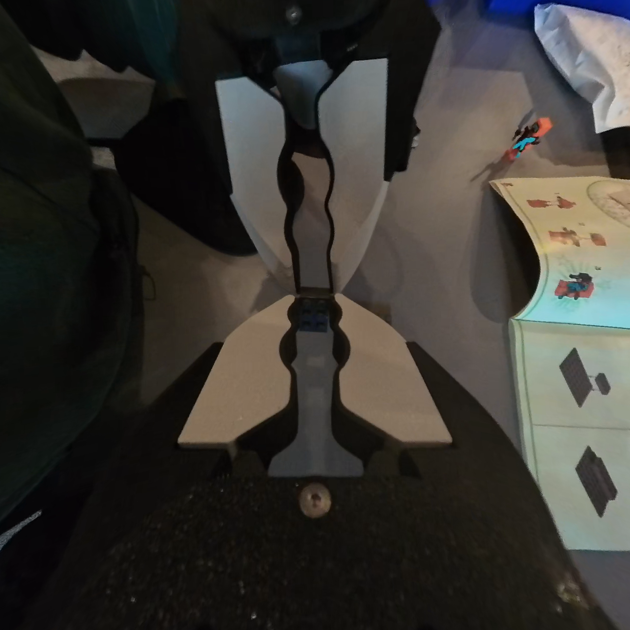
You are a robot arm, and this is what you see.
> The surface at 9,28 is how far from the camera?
The distance from the camera to the surface at 9,28 is 16.2 cm.
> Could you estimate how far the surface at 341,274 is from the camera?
The distance from the camera to the surface at 341,274 is 12.8 cm.
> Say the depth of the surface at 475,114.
The surface at 475,114 sits 33.6 cm from the camera.
